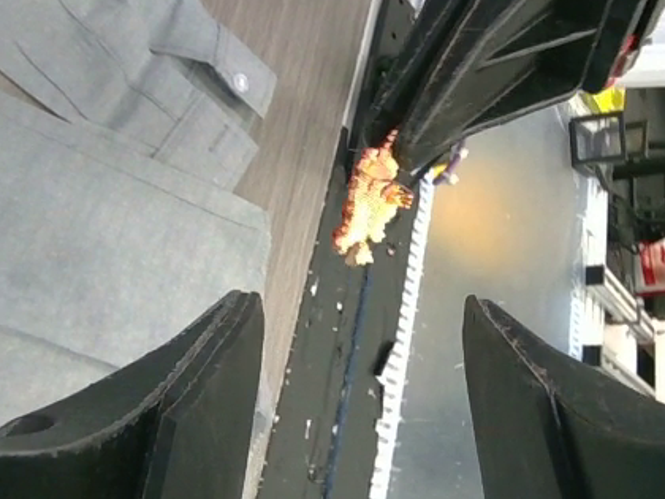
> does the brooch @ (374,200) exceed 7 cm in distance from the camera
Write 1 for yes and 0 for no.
1
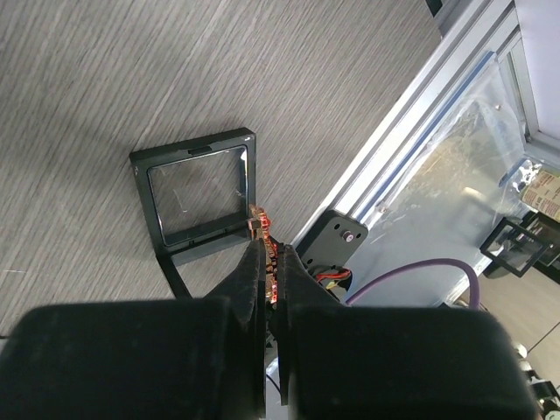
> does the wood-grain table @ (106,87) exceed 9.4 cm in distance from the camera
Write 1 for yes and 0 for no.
1
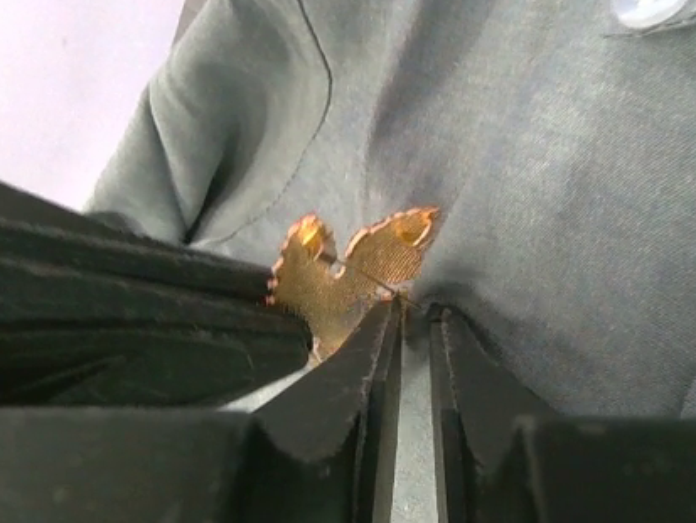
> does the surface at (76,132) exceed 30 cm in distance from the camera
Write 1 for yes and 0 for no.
1
